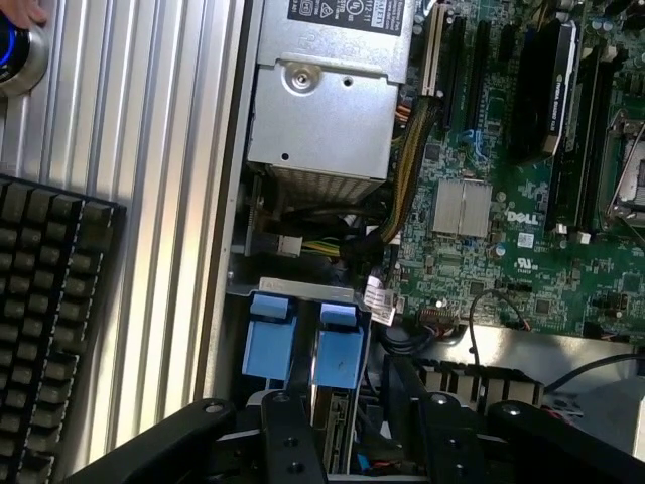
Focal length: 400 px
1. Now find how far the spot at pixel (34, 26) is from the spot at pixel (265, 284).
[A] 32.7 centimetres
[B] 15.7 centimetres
A
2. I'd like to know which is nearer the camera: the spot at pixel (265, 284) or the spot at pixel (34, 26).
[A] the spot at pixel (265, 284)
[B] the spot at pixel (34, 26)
A
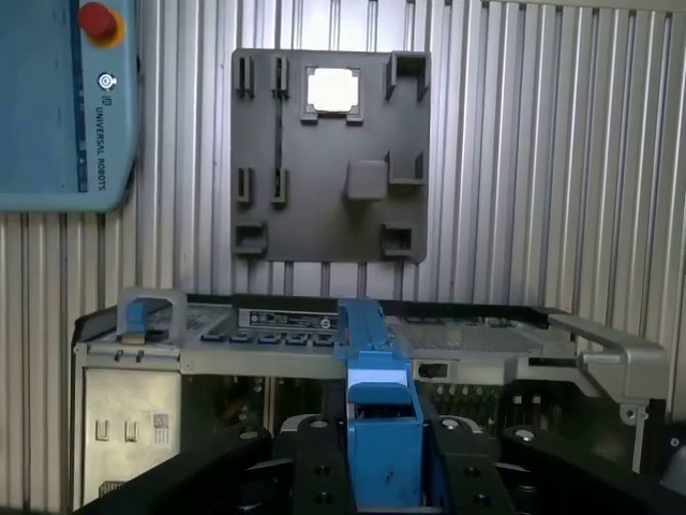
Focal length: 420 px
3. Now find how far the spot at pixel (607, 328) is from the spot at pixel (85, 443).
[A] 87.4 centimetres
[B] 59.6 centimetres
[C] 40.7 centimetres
C
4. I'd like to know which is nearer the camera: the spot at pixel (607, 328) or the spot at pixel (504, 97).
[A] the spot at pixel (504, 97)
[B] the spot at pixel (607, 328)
B
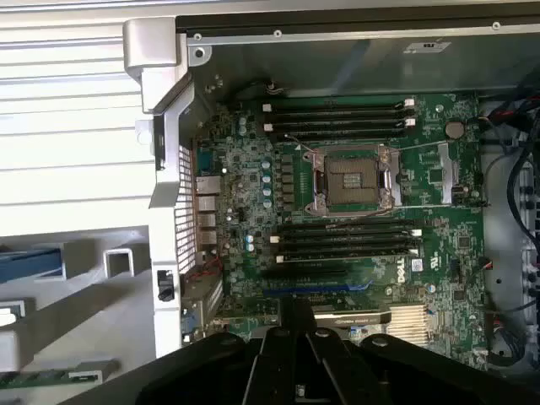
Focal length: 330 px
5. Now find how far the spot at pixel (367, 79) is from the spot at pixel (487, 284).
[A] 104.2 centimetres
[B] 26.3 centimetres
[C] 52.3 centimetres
B
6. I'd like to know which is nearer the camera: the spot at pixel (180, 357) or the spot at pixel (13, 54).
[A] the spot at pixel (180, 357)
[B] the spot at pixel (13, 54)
A
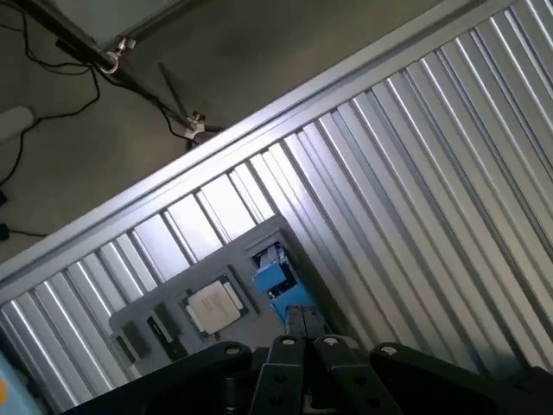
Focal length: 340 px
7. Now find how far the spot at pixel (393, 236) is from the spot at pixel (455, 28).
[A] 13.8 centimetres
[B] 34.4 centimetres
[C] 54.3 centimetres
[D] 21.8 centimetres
D
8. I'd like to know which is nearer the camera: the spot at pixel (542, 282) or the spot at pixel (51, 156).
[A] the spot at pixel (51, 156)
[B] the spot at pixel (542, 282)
B
